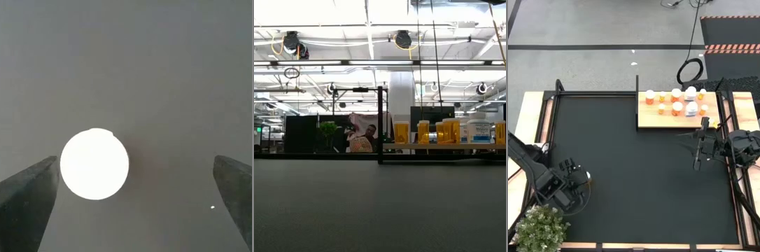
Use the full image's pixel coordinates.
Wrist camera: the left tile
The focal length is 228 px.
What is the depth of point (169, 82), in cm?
21.6
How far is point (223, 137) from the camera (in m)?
0.21
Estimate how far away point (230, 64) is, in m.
0.21
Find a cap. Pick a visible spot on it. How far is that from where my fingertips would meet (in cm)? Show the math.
Where the fingertips would meet: at (135, 167), depth ≈ 11.0 cm
Cap: at (95, 163), depth ≈ 15.7 cm
Forward = object depth − fingertip depth = 15.7 − 11.0 = 4.7 cm
Right of the fingertips ≈ -2.3 cm
Down from the fingertips ≈ 0.5 cm
Straight-line distance = √(forward² + right² + down²) = √(4.7² + (-2.3)² + 0.5²) = 5.3 cm
